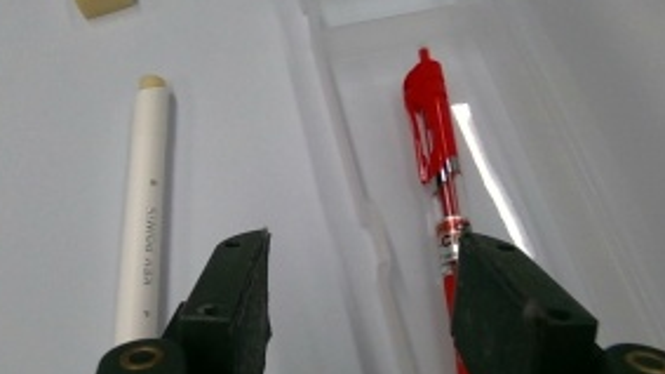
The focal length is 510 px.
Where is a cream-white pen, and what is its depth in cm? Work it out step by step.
Location: (137, 306)
Edge pixels: (125, 208), (163, 210)
Size in the image = √((163 − 125)² + (210 − 208)²) = 38 px
True size ≈ 1.3 cm
Depth = focal length × true size / size in the image = 510 × 1.3 / 38 = 17.4 cm
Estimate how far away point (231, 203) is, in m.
0.188
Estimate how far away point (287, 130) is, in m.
0.200
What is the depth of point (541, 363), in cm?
7.0
